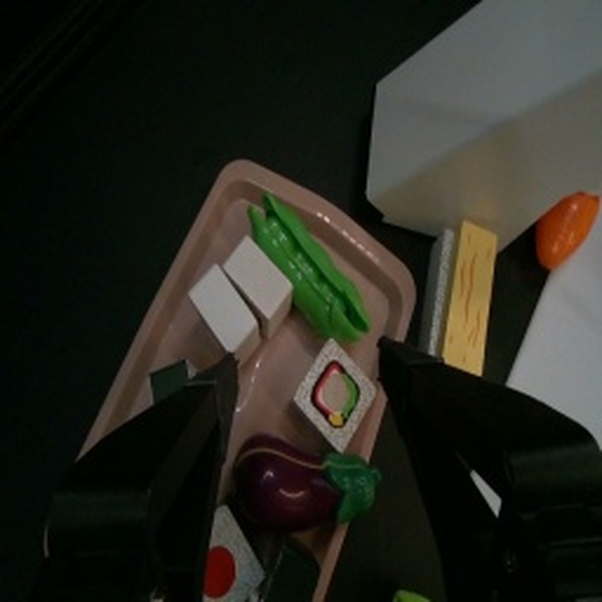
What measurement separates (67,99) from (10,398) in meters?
0.191

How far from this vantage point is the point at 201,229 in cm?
28.0

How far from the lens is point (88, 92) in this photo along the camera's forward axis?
0.317m

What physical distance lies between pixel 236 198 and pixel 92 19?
189mm

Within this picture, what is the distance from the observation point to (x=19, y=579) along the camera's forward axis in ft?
0.772

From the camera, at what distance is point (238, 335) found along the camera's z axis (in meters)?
0.233

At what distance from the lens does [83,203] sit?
295 millimetres

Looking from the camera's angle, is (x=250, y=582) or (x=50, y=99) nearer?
(x=250, y=582)

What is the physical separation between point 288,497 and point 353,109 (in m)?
0.261

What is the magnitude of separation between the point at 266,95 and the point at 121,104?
0.127 meters

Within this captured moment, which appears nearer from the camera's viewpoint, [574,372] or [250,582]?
[250,582]

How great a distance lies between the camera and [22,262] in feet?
0.922

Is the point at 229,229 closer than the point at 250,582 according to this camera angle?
No

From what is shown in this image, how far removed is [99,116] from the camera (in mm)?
312

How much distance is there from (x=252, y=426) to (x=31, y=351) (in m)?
0.168

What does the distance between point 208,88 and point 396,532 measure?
318 millimetres

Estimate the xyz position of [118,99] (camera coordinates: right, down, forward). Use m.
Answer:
(-0.159, -0.133, 0.317)

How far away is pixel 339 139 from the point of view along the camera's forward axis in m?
0.334

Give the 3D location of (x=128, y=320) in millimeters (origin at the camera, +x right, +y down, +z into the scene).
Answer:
(-133, 10, 280)

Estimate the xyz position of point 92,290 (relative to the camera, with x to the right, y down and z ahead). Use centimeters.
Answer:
(-16.1, -0.8, 28.2)

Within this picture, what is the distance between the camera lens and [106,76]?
321mm
